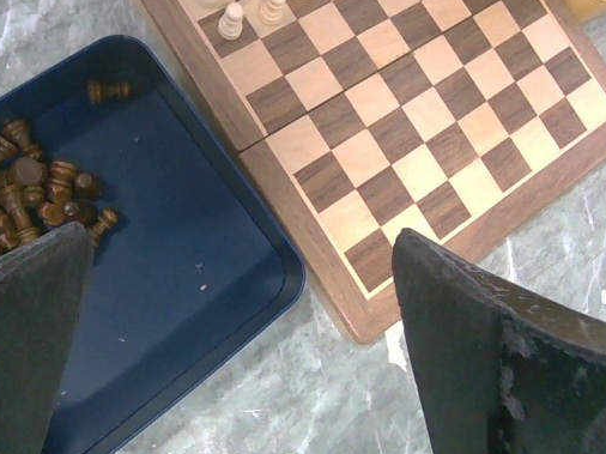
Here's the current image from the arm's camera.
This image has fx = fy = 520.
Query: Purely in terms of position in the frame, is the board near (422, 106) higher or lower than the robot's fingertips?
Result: Higher
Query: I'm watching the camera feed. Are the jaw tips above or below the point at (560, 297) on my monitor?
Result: Above
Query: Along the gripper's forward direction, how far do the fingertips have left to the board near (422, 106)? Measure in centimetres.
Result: 18.4
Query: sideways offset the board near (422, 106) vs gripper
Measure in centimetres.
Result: right: 11.7
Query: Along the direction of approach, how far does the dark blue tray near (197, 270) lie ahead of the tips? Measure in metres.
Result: 0.080
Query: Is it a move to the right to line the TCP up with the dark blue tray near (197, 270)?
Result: No
